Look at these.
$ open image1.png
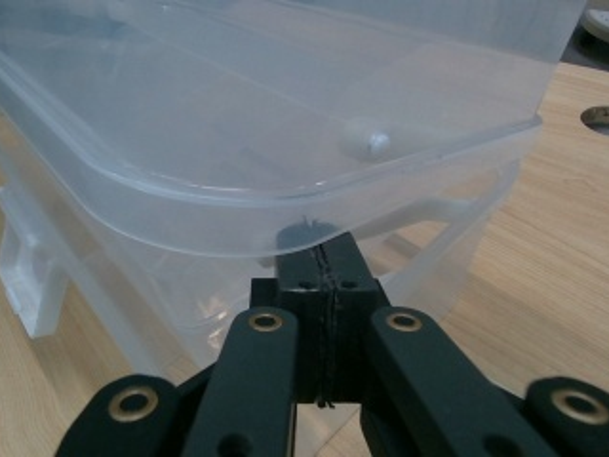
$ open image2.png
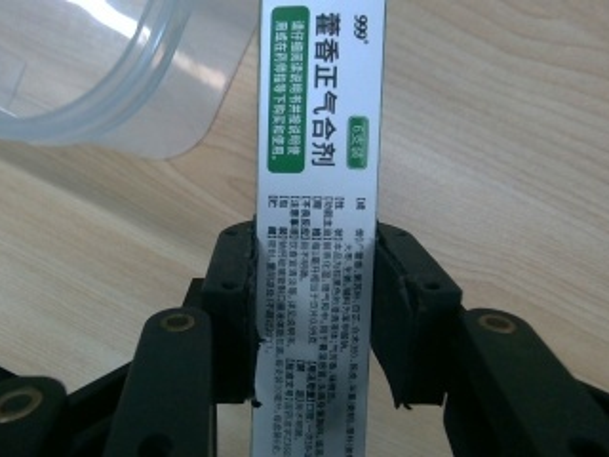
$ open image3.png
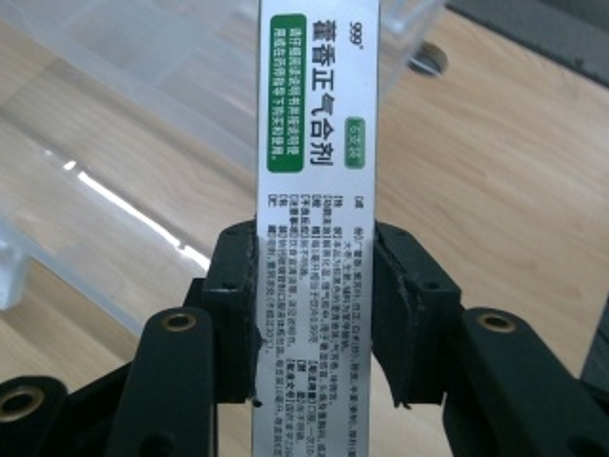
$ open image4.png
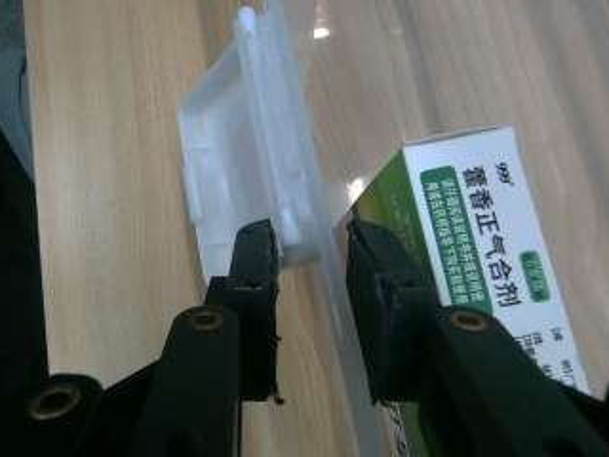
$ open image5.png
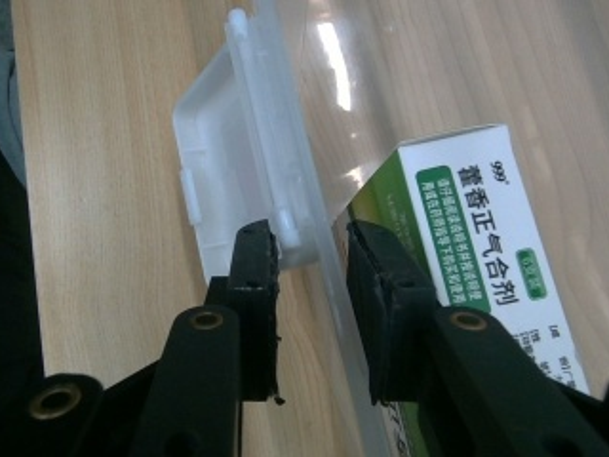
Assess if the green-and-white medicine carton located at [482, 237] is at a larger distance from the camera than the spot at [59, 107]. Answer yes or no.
no
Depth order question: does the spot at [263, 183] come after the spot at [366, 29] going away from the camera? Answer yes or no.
no
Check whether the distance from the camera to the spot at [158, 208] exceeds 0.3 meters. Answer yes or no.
no
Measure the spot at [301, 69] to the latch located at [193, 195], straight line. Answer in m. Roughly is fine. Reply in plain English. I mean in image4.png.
Around 0.11 meters, point to point.
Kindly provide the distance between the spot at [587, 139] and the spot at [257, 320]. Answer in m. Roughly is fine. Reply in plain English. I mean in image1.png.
I get 0.38 meters.
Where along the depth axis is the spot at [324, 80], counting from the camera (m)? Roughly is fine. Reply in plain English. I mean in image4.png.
0.21 meters or so.
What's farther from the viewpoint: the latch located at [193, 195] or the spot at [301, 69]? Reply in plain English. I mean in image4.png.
Farther: the spot at [301, 69]
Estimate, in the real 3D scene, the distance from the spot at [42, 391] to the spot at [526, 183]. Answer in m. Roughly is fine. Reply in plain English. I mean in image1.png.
They're about 0.35 meters apart.
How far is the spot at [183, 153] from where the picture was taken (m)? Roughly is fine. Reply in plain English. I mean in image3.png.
Close to 0.38 meters.
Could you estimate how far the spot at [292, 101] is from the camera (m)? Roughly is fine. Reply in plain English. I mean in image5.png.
It's roughly 0.08 meters from the lens.
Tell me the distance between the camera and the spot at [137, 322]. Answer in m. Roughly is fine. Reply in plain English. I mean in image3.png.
It's roughly 0.31 meters from the lens.
